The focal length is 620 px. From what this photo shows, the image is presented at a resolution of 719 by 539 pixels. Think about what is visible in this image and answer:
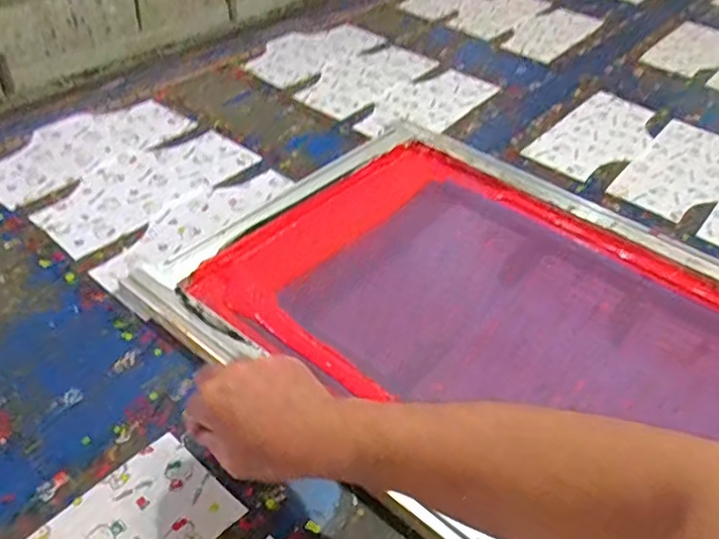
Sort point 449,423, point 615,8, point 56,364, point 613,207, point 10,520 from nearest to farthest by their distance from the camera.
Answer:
point 449,423
point 10,520
point 56,364
point 613,207
point 615,8

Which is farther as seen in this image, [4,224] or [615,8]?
[615,8]

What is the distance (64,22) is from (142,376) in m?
1.381

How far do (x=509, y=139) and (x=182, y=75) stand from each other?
0.634 m

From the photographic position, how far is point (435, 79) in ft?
4.062

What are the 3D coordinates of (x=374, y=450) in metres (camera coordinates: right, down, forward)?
(0.010, 0.125, 0.423)

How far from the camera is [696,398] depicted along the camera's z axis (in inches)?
25.45

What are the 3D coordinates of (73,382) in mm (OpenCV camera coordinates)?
(-291, 115, 623)

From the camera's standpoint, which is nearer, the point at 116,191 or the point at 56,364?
the point at 56,364

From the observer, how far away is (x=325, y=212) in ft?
2.820

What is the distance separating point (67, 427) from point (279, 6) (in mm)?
1670

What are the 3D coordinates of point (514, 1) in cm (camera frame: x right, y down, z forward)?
(41.6, -72.0, 165.7)

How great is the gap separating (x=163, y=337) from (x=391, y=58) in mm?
863

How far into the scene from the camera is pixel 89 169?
2.988 feet

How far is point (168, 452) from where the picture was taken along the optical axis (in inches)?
22.35

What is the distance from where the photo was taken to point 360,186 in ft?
2.959

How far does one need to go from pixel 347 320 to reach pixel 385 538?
252 mm

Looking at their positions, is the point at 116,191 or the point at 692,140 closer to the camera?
the point at 116,191

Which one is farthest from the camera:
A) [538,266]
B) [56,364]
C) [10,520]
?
[538,266]

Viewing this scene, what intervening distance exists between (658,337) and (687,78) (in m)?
0.930

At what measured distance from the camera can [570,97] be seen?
1.210 m

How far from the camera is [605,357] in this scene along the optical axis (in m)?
0.680

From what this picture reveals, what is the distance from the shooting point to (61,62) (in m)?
1.652
